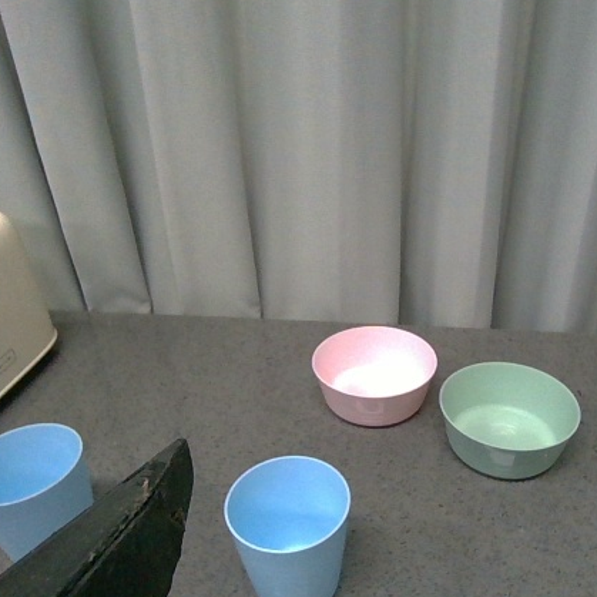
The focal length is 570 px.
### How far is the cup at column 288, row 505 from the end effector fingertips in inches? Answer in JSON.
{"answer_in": 12.6}

